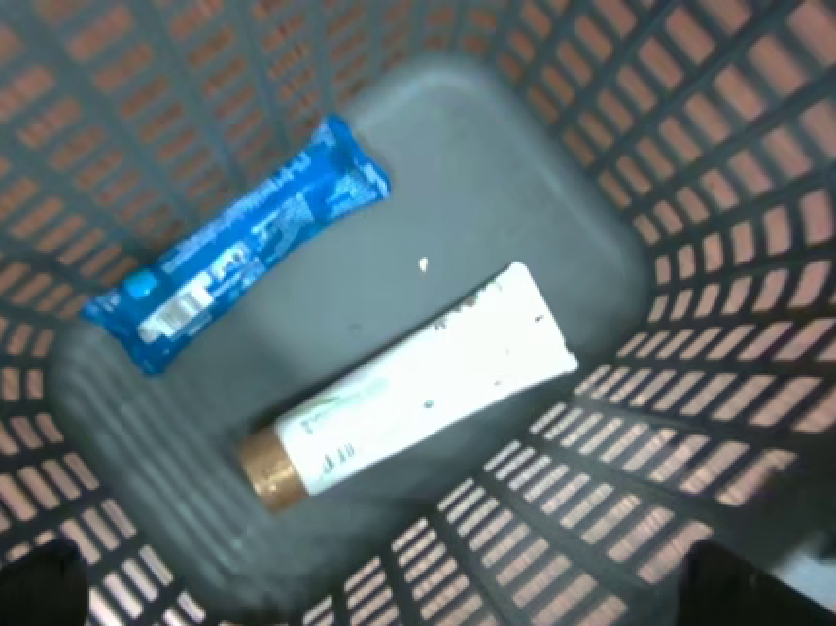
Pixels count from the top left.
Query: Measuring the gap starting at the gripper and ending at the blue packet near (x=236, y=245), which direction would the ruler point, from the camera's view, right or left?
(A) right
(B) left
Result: B
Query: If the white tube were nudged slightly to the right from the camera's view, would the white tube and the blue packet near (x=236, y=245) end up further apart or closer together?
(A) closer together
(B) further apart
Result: B
